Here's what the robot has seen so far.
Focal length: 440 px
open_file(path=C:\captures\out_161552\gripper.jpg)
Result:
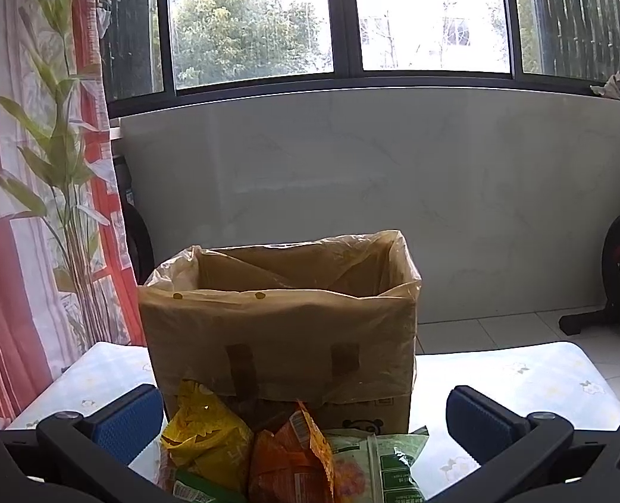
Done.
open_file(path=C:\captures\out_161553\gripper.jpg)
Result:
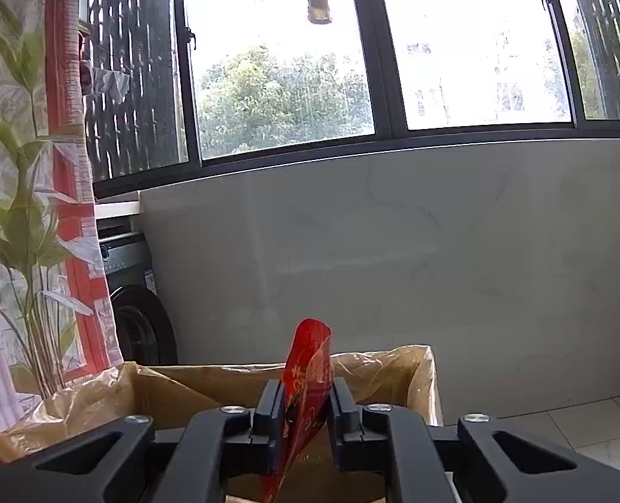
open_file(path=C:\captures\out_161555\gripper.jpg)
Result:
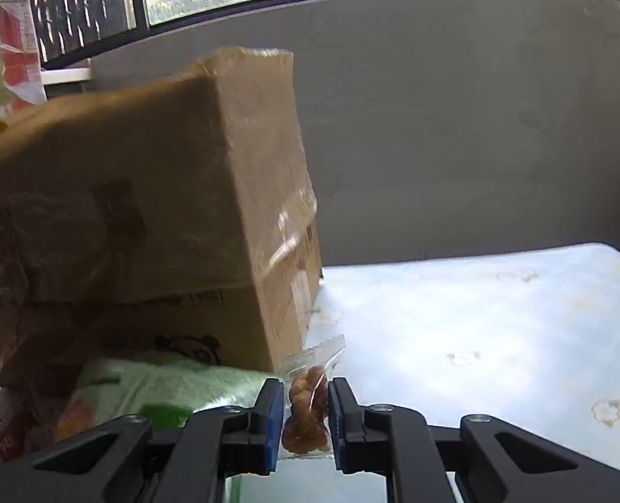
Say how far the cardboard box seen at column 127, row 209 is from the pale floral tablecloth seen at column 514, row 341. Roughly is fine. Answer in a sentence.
The cardboard box seen at column 127, row 209 and the pale floral tablecloth seen at column 514, row 341 sit about 0.3 meters from each other.
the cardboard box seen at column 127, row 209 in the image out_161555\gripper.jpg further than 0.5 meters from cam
No.
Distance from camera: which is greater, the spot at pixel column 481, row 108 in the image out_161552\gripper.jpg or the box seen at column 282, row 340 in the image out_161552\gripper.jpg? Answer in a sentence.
Between the spot at pixel column 481, row 108 in the image out_161552\gripper.jpg and the box seen at column 282, row 340 in the image out_161552\gripper.jpg, the one lying at greater depth is the spot at pixel column 481, row 108 in the image out_161552\gripper.jpg.
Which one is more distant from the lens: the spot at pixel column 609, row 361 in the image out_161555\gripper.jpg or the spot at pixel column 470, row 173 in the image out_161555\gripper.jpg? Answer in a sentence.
Of the spot at pixel column 609, row 361 in the image out_161555\gripper.jpg and the spot at pixel column 470, row 173 in the image out_161555\gripper.jpg, the camera is farther from the spot at pixel column 470, row 173 in the image out_161555\gripper.jpg.
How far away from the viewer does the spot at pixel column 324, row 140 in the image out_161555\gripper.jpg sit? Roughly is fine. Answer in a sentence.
The spot at pixel column 324, row 140 in the image out_161555\gripper.jpg has a depth from the camera of 1.5 meters.
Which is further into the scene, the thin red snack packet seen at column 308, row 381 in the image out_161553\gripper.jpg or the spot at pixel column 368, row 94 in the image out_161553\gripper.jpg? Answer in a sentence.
Depth comparison of the thin red snack packet seen at column 308, row 381 in the image out_161553\gripper.jpg and the spot at pixel column 368, row 94 in the image out_161553\gripper.jpg: the farther is the spot at pixel column 368, row 94 in the image out_161553\gripper.jpg.
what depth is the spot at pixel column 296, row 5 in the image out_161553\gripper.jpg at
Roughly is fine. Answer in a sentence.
The estimated depth of the spot at pixel column 296, row 5 in the image out_161553\gripper.jpg from the camera is 1.5 meters.
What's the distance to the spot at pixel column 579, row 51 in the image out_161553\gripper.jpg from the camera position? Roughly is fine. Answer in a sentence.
The spot at pixel column 579, row 51 in the image out_161553\gripper.jpg is at a depth of 1.4 meters.
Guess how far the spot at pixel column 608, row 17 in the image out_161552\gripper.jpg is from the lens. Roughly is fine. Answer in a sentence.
The distance from the camera to the spot at pixel column 608, row 17 in the image out_161552\gripper.jpg is 1.6 meters.
